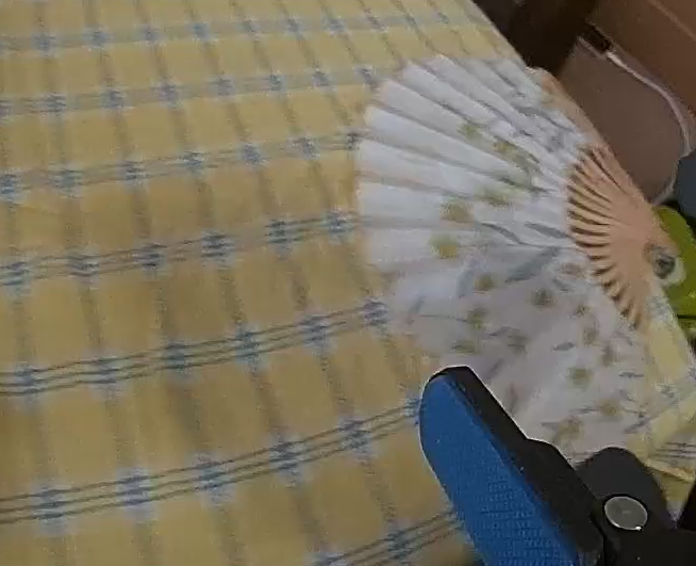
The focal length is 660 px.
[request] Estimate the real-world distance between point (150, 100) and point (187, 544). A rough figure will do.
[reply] ~21 centimeters
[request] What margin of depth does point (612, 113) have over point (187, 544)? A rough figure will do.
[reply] ~59 centimeters
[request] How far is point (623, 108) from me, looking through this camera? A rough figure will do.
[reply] ~81 centimeters
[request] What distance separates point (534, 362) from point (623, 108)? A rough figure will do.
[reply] ~64 centimeters
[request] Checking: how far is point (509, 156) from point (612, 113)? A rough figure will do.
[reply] ~53 centimeters
